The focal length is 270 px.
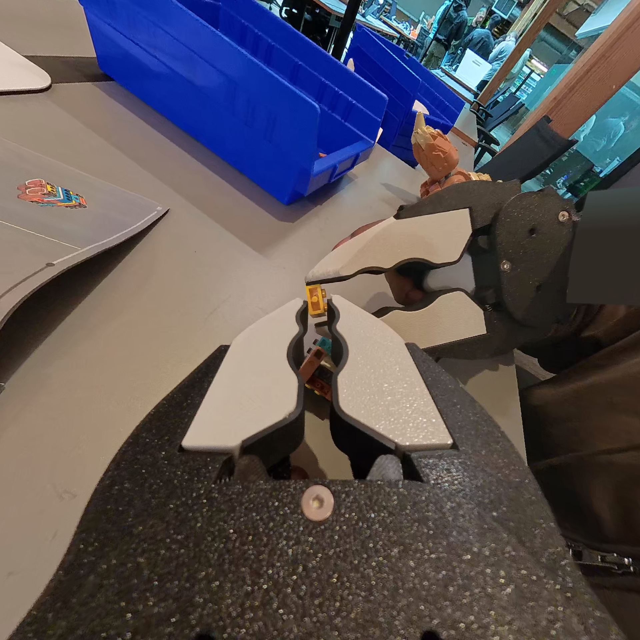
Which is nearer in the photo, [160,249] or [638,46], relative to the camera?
[160,249]

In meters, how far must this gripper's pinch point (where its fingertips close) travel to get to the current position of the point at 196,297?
0.10

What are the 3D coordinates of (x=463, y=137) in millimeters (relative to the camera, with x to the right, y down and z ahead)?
(780, -987, 1455)

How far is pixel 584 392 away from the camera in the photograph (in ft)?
0.84

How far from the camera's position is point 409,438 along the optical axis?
6.5 cm

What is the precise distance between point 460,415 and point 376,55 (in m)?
0.90

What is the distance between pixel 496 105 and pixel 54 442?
549.1cm

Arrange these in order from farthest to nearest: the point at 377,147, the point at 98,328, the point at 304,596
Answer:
the point at 377,147
the point at 98,328
the point at 304,596

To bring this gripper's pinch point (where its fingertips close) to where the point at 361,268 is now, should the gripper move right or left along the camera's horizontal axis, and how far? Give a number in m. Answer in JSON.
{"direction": "right", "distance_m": 0.022}

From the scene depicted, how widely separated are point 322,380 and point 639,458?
23.9 centimetres

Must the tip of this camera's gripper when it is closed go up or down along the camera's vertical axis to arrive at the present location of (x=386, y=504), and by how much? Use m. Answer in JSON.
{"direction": "down", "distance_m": 0.043}

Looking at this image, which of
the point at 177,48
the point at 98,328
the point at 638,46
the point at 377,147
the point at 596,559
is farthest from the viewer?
the point at 638,46

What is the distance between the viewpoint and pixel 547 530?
4.9 centimetres

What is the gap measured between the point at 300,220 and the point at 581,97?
5.376ft

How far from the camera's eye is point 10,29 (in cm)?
28.3

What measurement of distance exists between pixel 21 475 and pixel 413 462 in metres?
0.16

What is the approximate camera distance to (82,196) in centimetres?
19.7

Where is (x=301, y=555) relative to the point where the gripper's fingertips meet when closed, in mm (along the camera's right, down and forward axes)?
(-2, 48, -101)

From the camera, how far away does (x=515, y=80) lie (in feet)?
14.35

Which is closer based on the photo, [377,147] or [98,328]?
[98,328]

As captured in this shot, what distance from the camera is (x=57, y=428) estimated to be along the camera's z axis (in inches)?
5.06

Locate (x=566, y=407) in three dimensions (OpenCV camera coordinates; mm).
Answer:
(242, 86, 263)

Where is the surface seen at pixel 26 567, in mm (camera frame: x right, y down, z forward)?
(-113, 95, 103)

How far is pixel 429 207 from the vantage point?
0.454 ft

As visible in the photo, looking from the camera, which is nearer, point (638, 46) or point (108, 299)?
point (108, 299)

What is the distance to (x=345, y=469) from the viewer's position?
0.564 ft

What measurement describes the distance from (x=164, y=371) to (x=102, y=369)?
0.03 m
